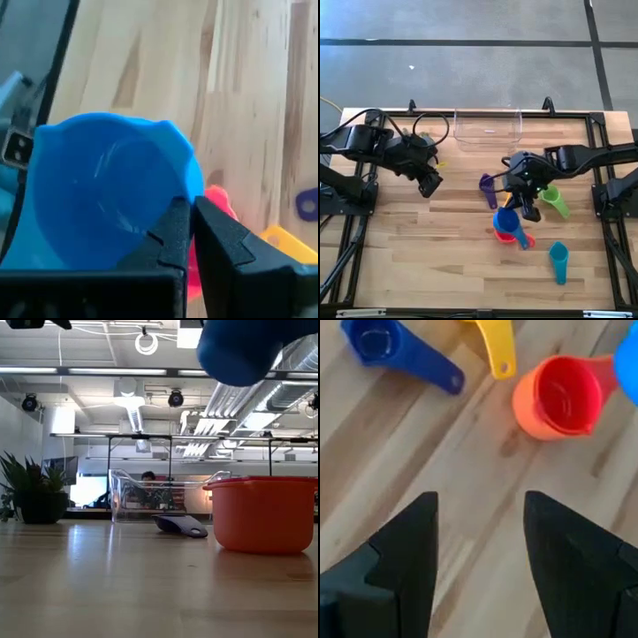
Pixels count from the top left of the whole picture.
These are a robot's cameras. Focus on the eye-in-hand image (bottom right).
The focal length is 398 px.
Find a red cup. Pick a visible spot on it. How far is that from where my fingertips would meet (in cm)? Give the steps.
Where the fingertips would meet: at (486, 511), depth ≈ 11.0 cm
Red cup: at (560, 398), depth ≈ 43.6 cm
Ahead = object depth - fingertip depth = 43.6 - 11.0 = 32.6 cm
Right of the fingertips ≈ 11.2 cm
Down from the fingertips ≈ -6.7 cm
Total distance = sqrt(ahead^2 + right^2 + down^2) = sqrt(32.6^2 + 11.2^2 + (-6.7)^2) = 35.1 cm
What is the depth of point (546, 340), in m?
0.471
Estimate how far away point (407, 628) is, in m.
0.067
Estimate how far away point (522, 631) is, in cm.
40.2
